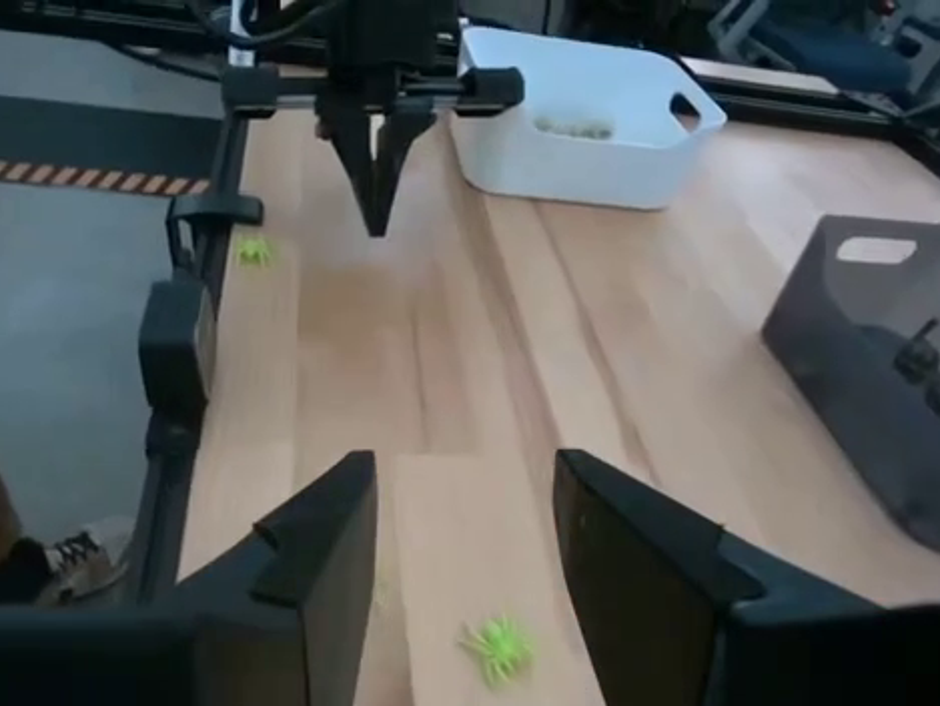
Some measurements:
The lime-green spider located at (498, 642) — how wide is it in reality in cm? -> 2.2
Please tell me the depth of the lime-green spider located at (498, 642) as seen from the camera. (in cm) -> 27.9
